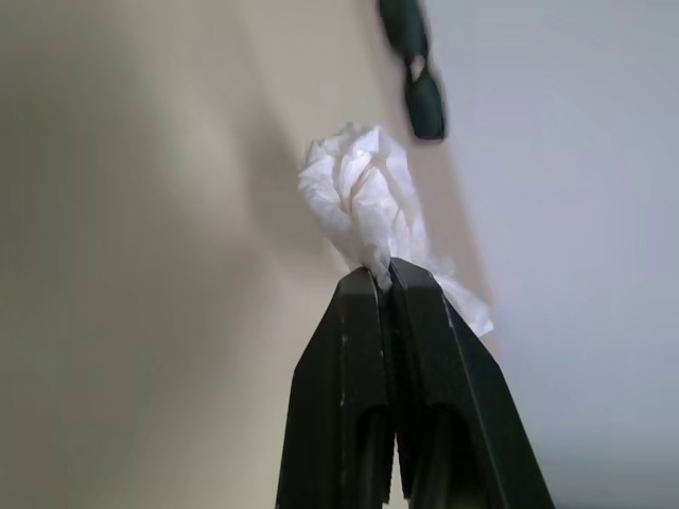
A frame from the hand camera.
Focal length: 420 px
> How far into the scene is the surface at <376, 357>, counting from the camera? In mm, please. Reply in plain English.
The surface at <376, 357> has a depth from the camera of 64 millimeters.
> How far into the scene is the surface at <411, 331>, counting from the camera? In mm, please. Reply in plain English.
The surface at <411, 331> has a depth from the camera of 67 millimeters.
> How far into the scene is the surface at <361, 223>, counting from the camera? In mm, please. Reply in plain English.
The surface at <361, 223> has a depth from the camera of 97 millimeters.
> How far into the scene is the surface at <299, 370>, counting from the camera? In mm, please. Reply in plain English.
The surface at <299, 370> has a depth from the camera of 64 millimeters.
